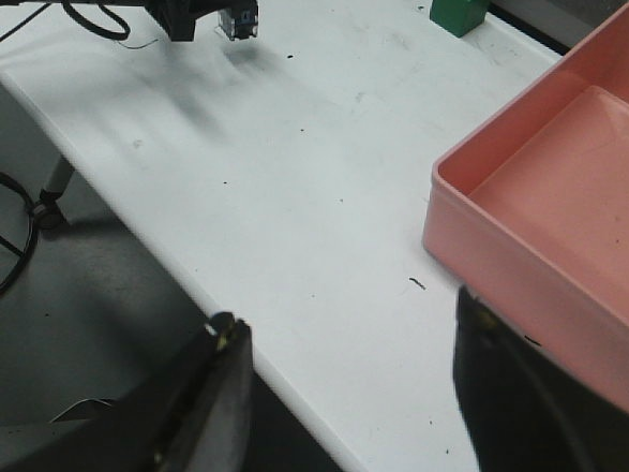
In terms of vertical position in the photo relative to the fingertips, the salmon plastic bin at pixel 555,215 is further up.
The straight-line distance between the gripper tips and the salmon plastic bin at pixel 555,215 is 42 cm.
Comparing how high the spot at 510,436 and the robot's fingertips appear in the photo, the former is lower.
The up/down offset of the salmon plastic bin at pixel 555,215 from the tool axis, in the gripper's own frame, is 11 cm down.
